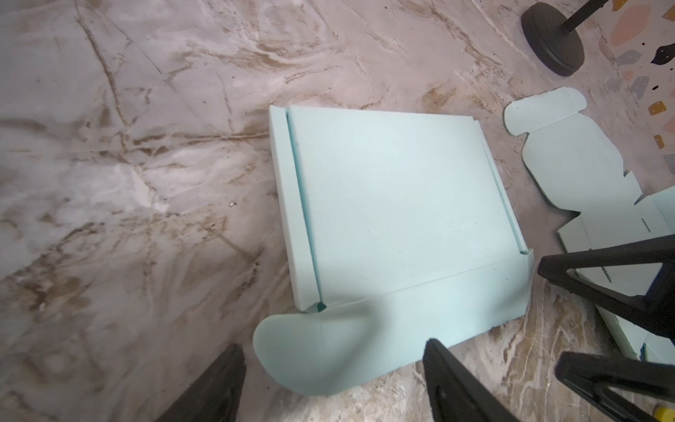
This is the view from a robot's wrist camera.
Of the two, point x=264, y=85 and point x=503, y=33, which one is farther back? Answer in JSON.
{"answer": "point x=503, y=33"}
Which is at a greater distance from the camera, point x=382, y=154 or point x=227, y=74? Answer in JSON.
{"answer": "point x=227, y=74"}
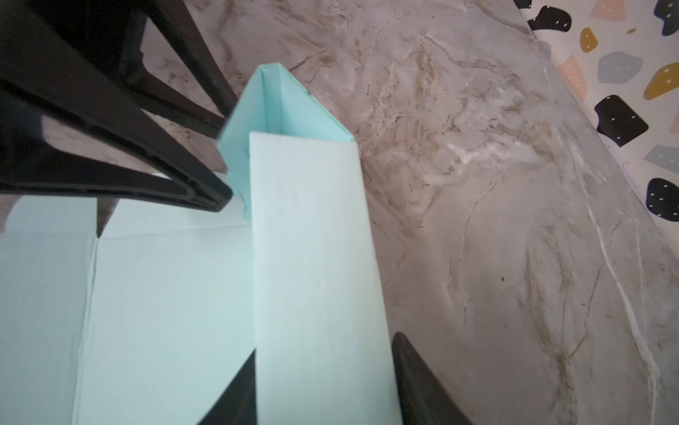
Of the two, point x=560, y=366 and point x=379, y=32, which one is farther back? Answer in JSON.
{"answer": "point x=379, y=32"}
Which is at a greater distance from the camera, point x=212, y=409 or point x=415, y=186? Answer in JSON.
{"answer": "point x=415, y=186"}
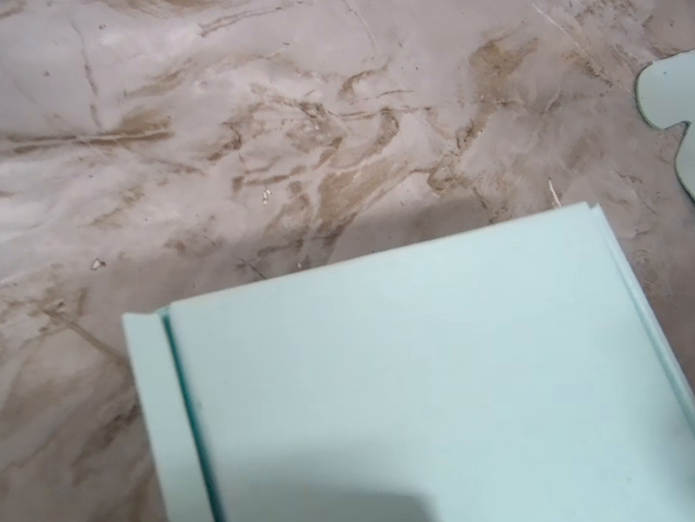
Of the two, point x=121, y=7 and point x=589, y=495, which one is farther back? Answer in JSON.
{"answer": "point x=121, y=7"}
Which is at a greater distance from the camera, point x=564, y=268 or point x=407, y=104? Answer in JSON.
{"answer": "point x=407, y=104"}
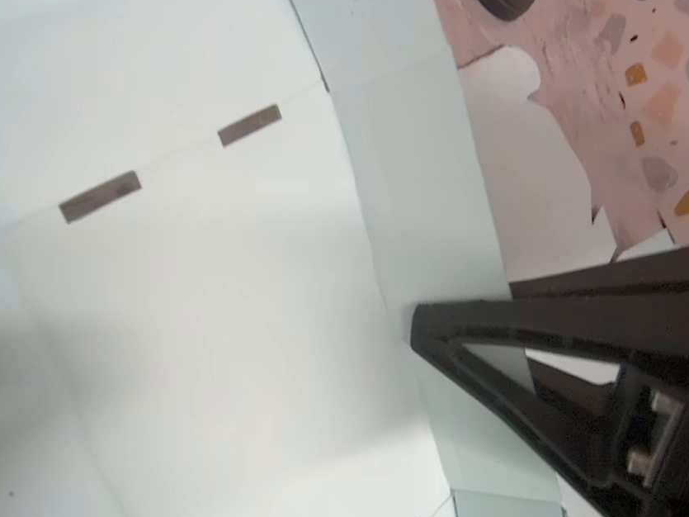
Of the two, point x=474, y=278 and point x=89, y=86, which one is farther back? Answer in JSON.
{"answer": "point x=474, y=278"}
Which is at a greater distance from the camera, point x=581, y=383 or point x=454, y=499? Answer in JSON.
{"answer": "point x=454, y=499"}
